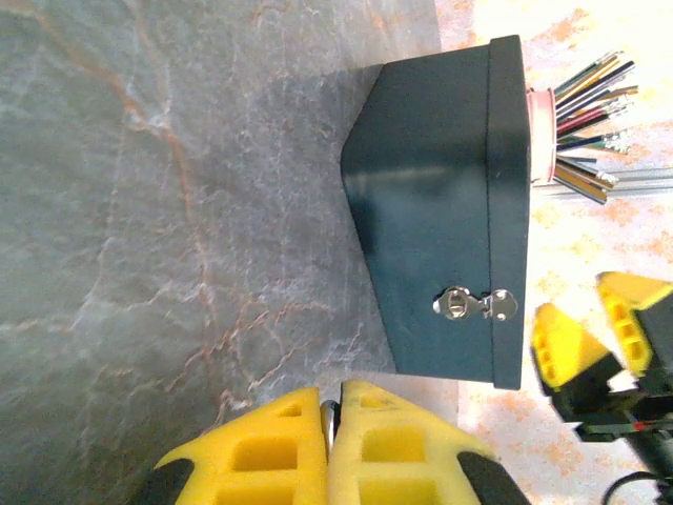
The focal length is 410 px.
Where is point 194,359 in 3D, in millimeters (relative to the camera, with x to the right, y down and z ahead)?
(-30, 23, 91)

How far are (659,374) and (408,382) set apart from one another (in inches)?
5.88

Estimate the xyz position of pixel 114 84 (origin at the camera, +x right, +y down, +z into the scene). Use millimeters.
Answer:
(-39, -30, 73)

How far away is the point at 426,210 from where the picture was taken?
0.568 feet

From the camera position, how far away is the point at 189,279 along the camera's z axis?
3.55 inches

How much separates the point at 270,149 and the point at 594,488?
2.486 feet

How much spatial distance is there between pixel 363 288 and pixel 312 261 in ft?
0.201

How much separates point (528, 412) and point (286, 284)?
0.705 m

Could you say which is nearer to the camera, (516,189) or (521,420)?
(516,189)

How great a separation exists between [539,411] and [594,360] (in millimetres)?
430

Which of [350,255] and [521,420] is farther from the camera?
[521,420]

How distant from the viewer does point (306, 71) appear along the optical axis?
0.147 metres

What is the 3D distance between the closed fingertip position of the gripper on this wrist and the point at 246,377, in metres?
0.029

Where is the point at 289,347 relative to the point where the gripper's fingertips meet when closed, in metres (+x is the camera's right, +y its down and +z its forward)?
(-0.015, -0.004, 0.040)

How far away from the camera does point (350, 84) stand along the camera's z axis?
19.1cm

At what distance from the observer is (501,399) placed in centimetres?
71.1

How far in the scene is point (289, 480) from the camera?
5.8cm

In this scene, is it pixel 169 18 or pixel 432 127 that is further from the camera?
pixel 432 127

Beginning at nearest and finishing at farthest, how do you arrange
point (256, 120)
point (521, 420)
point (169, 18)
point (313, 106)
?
1. point (169, 18)
2. point (256, 120)
3. point (313, 106)
4. point (521, 420)

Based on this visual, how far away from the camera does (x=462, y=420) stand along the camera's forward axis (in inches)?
28.18

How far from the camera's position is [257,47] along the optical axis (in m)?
0.117

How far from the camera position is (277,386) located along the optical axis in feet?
0.410

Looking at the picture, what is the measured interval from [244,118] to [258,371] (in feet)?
0.228

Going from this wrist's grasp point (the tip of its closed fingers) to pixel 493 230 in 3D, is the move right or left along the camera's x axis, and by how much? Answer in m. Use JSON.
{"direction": "right", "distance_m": 0.066}

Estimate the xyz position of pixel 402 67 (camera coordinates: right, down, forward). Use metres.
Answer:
(0.040, -0.105, 0.232)

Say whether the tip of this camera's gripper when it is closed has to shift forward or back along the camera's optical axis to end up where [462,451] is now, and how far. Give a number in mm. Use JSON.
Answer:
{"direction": "back", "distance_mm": 30}

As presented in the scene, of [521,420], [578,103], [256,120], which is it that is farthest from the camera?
[521,420]
